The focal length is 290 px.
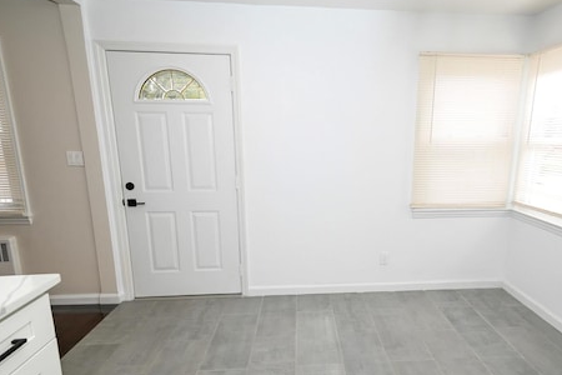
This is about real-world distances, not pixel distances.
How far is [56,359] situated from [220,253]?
158 centimetres

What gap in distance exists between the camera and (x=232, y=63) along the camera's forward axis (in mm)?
2501

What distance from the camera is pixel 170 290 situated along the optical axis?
2903 mm

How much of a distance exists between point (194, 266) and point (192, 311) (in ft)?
1.29

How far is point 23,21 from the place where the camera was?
260cm

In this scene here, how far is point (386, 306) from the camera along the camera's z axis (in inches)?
97.3

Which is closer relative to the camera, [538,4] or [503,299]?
[538,4]

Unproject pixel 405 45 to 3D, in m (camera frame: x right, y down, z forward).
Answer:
(1.08, -1.21, 2.36)

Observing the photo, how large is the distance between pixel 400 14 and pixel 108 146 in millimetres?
2693

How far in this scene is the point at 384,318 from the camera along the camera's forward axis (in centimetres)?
232

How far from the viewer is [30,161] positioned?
277cm

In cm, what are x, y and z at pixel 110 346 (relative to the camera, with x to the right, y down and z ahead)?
(-117, 113, 230)

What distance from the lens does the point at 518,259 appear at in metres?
2.39

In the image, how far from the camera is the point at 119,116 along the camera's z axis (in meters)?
2.68

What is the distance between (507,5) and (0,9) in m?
3.95

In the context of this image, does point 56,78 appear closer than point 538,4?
No

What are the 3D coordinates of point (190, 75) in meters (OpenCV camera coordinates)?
(-0.71, -0.93, 2.58)

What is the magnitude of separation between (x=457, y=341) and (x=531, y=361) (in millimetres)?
447

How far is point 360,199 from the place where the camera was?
8.60 ft

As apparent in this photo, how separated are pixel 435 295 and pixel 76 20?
378 centimetres
